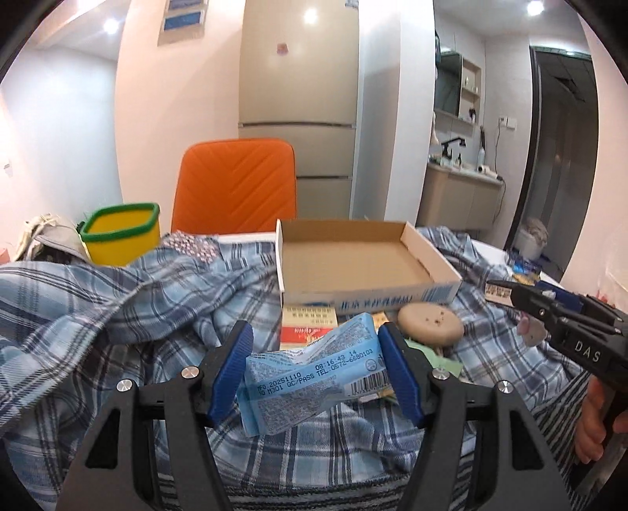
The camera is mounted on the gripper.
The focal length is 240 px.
Between the spot at (206, 140) and the spot at (344, 79), the one lying at greater depth is the spot at (206, 140).
The spot at (435, 209) sits deeper in the scene than the spot at (164, 248), by 102.8 centimeters.
The distance between the lens and the spot at (416, 261) is 38.7 centimeters.
Of the spot at (478, 292) and the spot at (280, 93), the shallower in depth is the spot at (478, 292).
distance from the spot at (416, 261) to the spot at (164, 248) is roughly 40.9 centimeters
